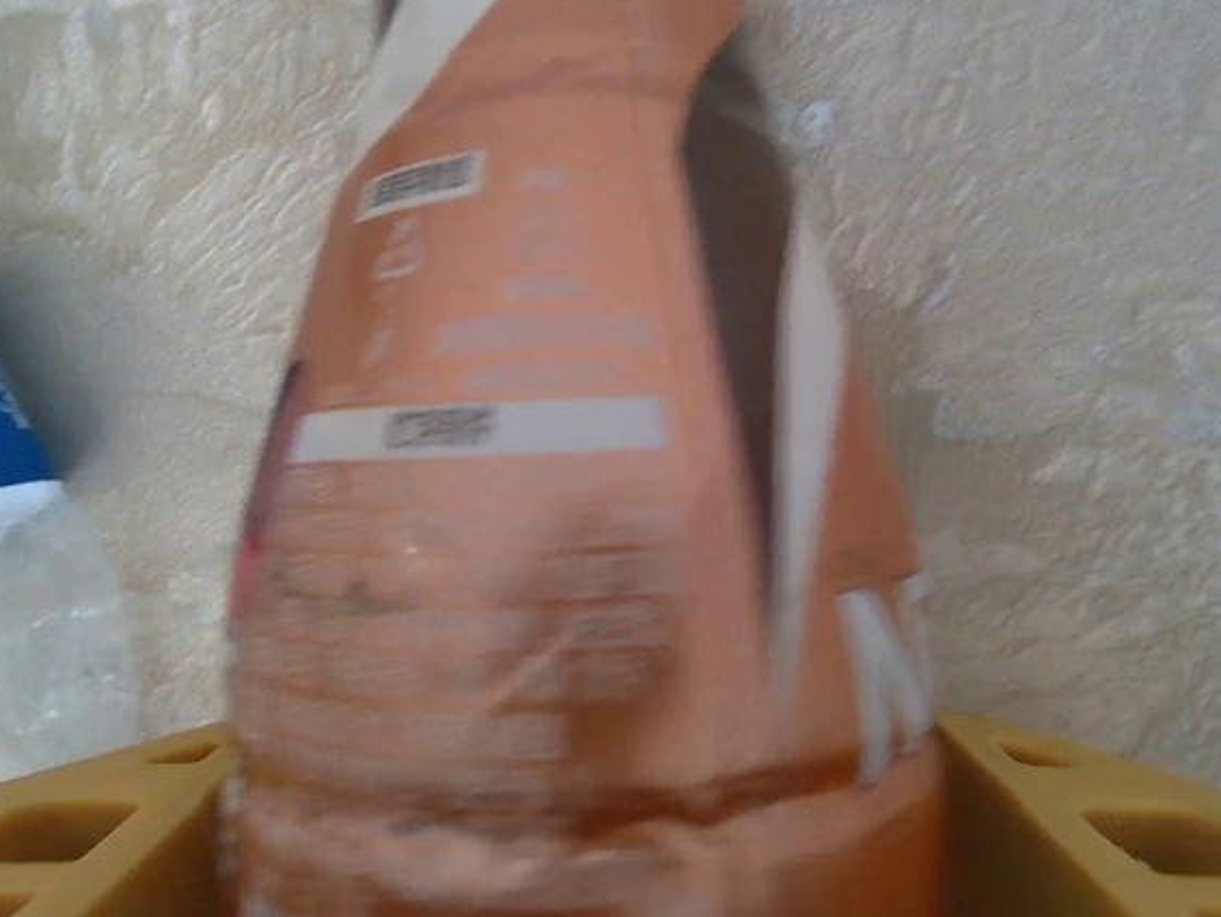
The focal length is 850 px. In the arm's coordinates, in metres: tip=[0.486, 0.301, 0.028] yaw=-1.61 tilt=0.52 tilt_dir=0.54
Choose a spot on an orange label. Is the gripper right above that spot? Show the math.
Orange label: at (564, 581)
Where the gripper would land: (633, 719)
Gap right in the image: about 0.010 m (as if seen from straight overhead; perspective puts the point's pixel left of the landing spot)
Gap up in the image: about 0.027 m
Image right, in the arm's axes = (cos(yaw), sin(yaw)) = (cos(-1.61), sin(-1.61)) = (-0.039, -0.999)
Image up, in the arm's axes = (-sin(yaw), cos(yaw)) = (0.999, -0.039)
Move = gap right * image right + gap up * image up = 0.010 * (-0.039, -0.999) + 0.027 * (0.999, -0.039) = (0.027, -0.011) m
Goal = tip + move = (0.486, 0.301) + (0.027, -0.011) = (0.513, 0.290) m
Distance to move = sqrt(0.027^2 + (-0.011)^2) = 0.029 m
Lined up (within 0.02 m)? 0.029 >= 0.02, so no
